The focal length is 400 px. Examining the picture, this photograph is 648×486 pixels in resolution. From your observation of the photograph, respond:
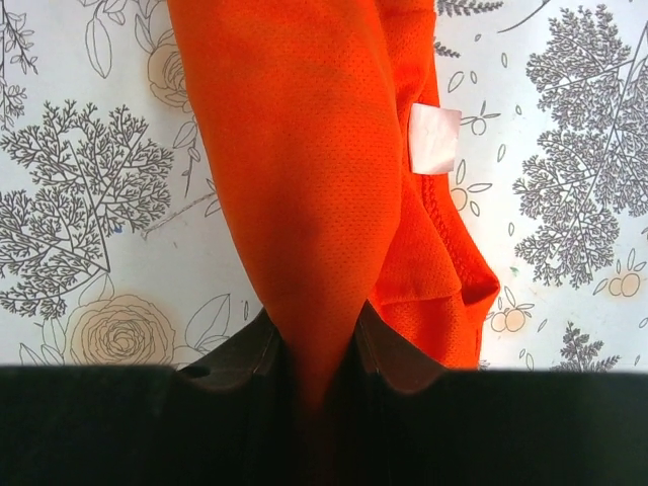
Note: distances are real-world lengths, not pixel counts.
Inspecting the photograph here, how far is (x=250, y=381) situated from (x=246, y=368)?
0.034 ft

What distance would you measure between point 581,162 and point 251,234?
0.154 m

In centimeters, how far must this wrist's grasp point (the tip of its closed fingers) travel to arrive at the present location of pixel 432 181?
6.3

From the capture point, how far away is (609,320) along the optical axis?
184mm

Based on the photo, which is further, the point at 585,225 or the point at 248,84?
the point at 585,225

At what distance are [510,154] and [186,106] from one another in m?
0.133

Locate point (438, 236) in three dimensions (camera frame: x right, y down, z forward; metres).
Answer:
(0.043, -0.004, 0.150)

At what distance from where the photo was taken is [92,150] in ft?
0.476

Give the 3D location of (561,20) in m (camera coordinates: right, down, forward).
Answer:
(0.100, -0.096, 0.166)

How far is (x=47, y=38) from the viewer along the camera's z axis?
140 mm

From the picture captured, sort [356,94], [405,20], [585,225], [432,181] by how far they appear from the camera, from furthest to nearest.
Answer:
[585,225]
[432,181]
[405,20]
[356,94]

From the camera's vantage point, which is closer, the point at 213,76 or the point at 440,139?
the point at 213,76

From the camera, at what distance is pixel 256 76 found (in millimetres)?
98

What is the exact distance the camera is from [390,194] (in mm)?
103

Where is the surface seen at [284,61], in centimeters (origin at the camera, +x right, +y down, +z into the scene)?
(-1.0, -4.5, 9.6)

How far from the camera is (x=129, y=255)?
151mm

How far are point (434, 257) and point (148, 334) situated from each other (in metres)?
0.114

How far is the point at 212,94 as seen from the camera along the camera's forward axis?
10.2cm

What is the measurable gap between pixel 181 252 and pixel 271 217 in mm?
69

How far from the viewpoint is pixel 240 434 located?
5.8 centimetres

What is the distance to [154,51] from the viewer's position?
5.71 inches

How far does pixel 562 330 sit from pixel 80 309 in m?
0.205

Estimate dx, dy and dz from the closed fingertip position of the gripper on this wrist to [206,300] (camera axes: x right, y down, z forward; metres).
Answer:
(-0.045, 0.002, 0.007)

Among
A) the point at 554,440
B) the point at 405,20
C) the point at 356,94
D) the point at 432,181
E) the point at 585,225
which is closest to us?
the point at 554,440

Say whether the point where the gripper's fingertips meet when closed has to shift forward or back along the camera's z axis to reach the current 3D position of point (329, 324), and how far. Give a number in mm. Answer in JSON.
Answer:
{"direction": "back", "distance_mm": 48}

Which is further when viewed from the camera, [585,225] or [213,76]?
[585,225]

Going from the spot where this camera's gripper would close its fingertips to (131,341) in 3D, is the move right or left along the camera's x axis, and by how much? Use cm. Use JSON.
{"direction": "left", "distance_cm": 7.4}
